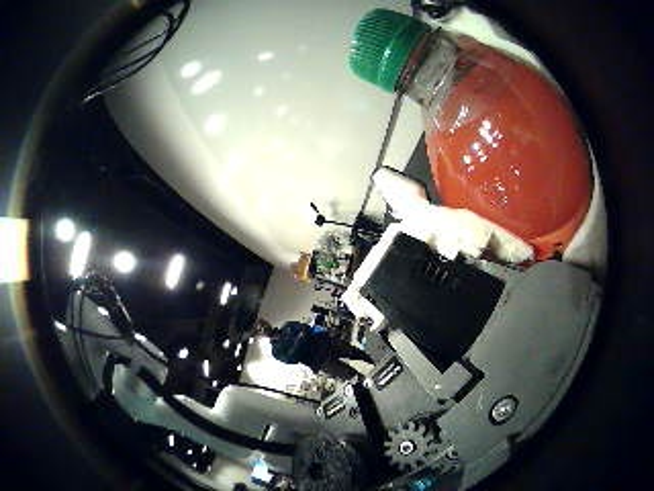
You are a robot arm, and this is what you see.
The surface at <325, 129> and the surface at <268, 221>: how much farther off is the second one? 1.38 meters.
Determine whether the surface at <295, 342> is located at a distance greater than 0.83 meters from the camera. Yes.
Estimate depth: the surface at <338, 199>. 1.22 meters.
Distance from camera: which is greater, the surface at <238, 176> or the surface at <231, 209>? The surface at <231, 209>.
